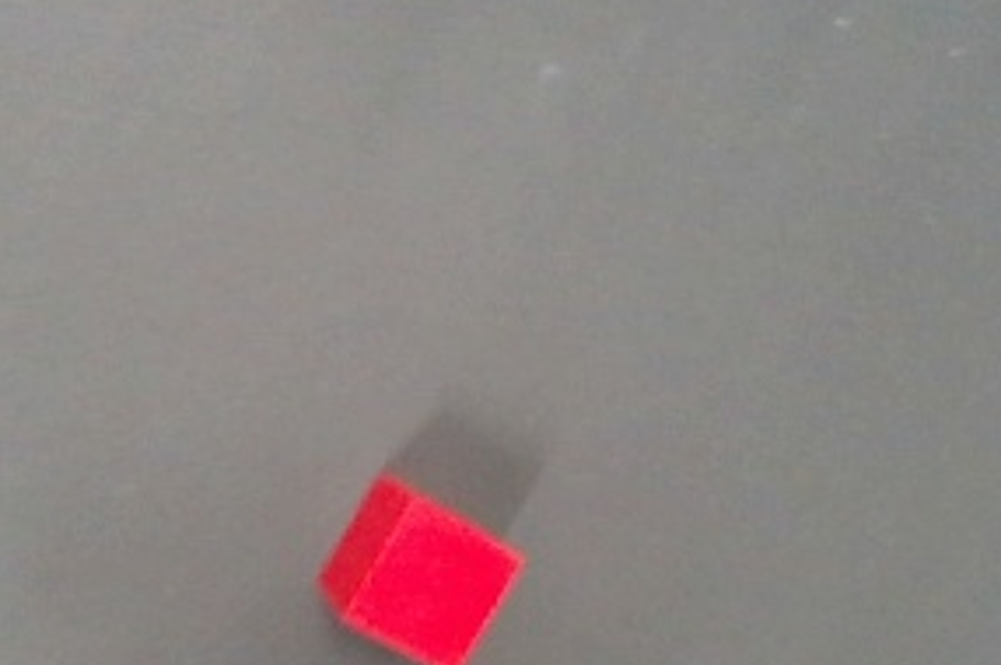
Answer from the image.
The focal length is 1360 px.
Does the red cube at (418, 579) surpass 3 centimeters in width? Answer: yes
